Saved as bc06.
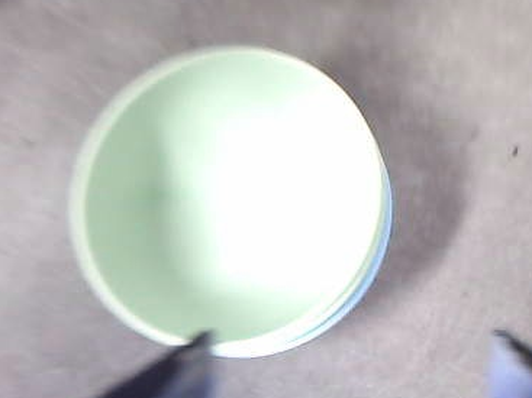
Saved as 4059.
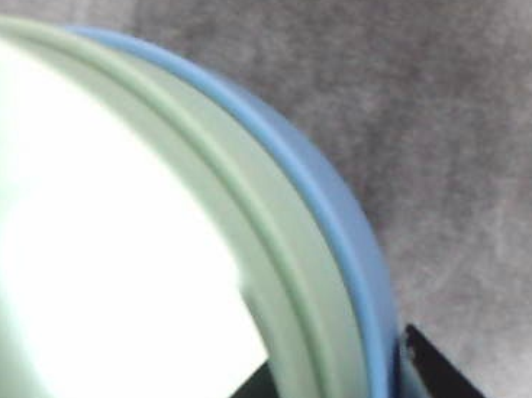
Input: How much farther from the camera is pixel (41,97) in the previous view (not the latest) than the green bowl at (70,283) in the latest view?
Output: 28.9 centimetres
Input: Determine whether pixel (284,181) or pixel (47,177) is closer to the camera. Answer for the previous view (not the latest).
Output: pixel (284,181)
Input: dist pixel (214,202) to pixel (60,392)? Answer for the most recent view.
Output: 9.9 centimetres
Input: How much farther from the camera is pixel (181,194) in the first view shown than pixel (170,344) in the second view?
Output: 20.0 centimetres
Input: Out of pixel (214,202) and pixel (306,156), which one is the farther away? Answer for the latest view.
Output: pixel (306,156)
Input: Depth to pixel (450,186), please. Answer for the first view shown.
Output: 34.6 centimetres
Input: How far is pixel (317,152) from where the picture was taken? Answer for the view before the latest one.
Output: 34.8 centimetres
